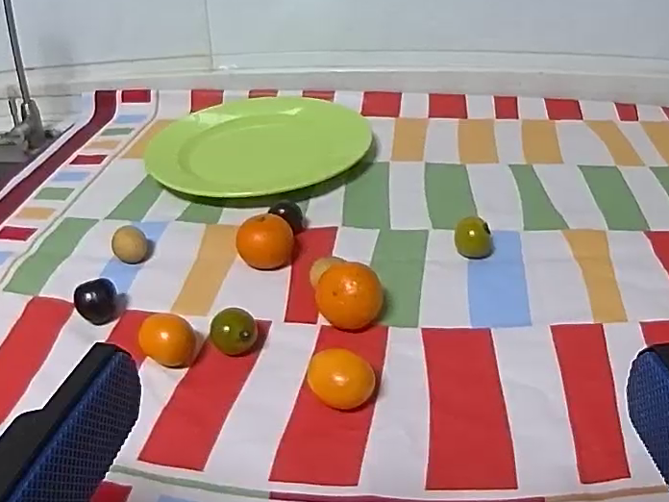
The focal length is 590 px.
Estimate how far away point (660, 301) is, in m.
0.36
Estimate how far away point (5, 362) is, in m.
0.31
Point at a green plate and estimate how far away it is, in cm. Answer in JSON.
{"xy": [266, 145], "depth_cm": 57.5}
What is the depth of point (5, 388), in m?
0.29
